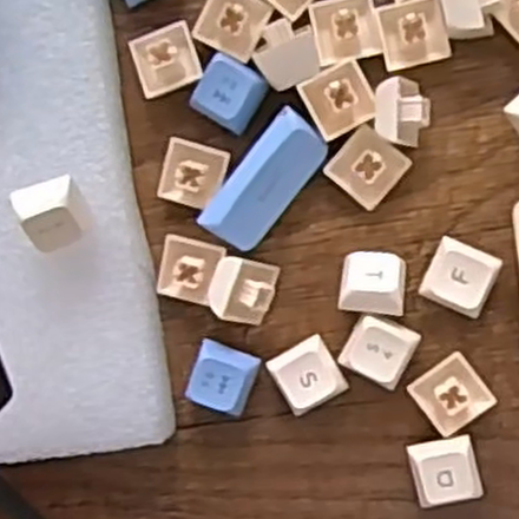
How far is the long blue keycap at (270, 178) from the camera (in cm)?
26.3
